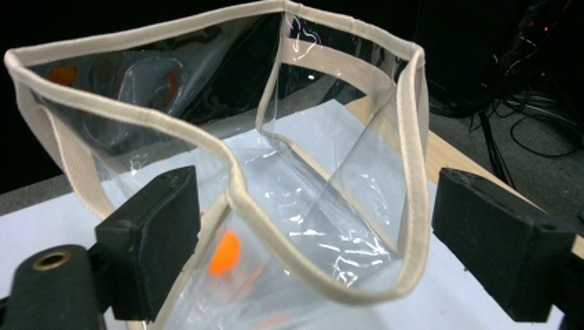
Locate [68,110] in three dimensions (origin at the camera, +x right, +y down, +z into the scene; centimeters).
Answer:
(-14.7, -3.5, 19.5)

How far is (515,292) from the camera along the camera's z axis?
2.69 inches

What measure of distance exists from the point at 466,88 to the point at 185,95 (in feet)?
4.84

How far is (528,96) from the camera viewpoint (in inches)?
61.03

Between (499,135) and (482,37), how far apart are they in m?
0.45

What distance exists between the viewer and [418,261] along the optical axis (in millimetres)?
128

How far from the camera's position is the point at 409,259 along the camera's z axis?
130mm

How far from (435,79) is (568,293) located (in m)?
1.59

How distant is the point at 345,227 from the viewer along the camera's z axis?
12.94 inches

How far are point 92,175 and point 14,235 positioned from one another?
222 mm

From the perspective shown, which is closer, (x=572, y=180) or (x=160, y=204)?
(x=160, y=204)

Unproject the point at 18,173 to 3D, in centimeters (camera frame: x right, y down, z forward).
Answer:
(-82.9, 2.9, 90.3)

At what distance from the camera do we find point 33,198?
92.6cm

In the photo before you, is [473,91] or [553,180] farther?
[473,91]

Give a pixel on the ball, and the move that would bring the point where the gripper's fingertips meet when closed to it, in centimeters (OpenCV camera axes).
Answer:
(225,252), offset (-7.7, 8.5, 19.8)

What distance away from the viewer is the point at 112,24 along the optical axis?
74.8 centimetres

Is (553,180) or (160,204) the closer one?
(160,204)

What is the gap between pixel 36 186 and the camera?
3.083 ft
